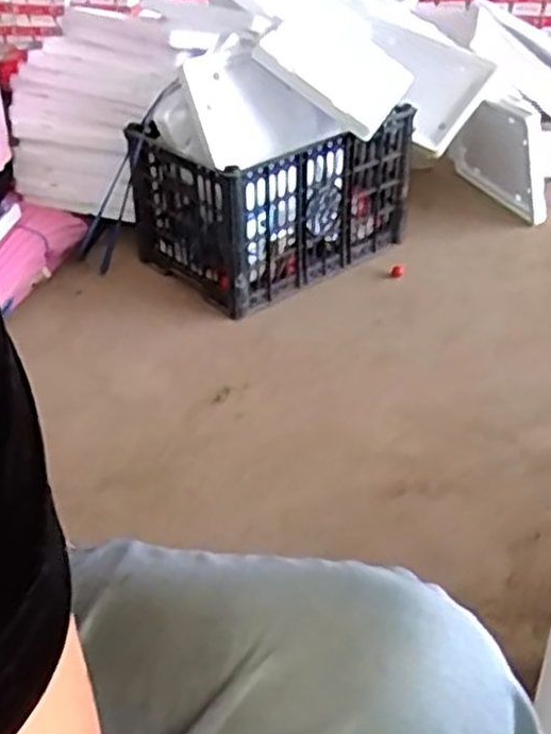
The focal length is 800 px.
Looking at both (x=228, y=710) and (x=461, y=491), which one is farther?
(x=461, y=491)

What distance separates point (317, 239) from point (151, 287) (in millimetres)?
352

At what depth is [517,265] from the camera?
1.71 meters

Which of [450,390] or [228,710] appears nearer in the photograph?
[228,710]

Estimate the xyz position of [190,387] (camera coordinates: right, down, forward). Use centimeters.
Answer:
(-14.6, 3.5, 136.2)

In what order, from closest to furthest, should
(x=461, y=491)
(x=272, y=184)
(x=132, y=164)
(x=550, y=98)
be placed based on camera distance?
(x=461, y=491)
(x=272, y=184)
(x=132, y=164)
(x=550, y=98)

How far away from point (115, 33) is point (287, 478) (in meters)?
0.97

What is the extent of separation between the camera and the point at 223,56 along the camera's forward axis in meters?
1.48

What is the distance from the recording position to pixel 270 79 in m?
1.48

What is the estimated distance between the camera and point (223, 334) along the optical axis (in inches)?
58.04

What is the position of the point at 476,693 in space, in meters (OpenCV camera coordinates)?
(0.089, 0.145, 0.353)

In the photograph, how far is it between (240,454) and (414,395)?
29.3 cm

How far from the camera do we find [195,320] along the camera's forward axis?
1523mm

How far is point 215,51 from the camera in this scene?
1.48 metres

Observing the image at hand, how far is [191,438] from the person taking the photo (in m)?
1.28

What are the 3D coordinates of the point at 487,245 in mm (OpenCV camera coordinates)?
(463, -265, 1771)

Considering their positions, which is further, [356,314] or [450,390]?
[356,314]

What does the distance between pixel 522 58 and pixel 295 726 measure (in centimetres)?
239.5

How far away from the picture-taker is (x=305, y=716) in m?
0.35

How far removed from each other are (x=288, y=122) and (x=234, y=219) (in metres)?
0.24

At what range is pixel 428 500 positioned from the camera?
1.10m

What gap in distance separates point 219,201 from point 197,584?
1064mm

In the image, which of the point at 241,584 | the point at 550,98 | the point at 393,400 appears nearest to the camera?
the point at 241,584
